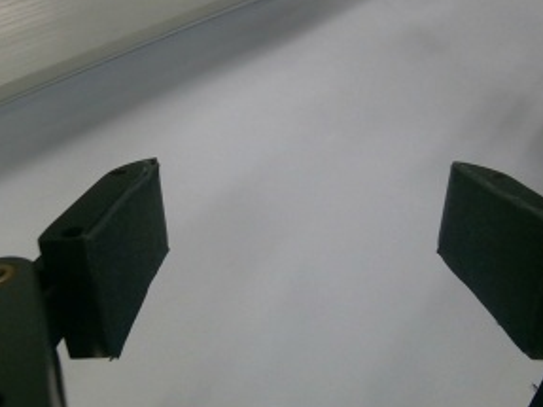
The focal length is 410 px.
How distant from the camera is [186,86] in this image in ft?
0.867

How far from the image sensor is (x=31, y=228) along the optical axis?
20.1 cm

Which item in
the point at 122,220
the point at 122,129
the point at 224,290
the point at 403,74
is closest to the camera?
the point at 122,220

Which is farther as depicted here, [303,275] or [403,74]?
[403,74]

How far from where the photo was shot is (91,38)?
248 millimetres

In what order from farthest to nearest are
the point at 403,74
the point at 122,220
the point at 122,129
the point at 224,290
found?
the point at 403,74
the point at 122,129
the point at 224,290
the point at 122,220

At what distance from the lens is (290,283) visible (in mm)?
214

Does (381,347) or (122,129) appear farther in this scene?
(122,129)

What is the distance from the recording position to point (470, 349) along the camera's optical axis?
0.710ft

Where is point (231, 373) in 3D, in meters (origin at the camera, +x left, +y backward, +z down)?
(0.018, -0.187, 0.077)

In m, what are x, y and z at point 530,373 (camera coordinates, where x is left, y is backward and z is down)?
(-0.138, -0.216, 0.091)

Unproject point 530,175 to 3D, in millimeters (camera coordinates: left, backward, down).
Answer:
(-184, -288, -20)

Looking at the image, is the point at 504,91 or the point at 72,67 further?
the point at 504,91

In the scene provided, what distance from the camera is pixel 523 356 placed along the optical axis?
220 mm

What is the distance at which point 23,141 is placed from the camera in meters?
0.223

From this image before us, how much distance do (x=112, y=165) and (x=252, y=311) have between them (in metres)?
0.110

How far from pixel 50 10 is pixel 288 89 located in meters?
0.157

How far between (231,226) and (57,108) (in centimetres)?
12.3

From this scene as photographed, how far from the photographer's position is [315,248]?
0.744 feet

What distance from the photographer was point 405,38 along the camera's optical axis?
33.6 cm

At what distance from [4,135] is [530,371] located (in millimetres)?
310

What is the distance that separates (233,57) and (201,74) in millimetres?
29

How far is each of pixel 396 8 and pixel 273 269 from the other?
27.0 cm
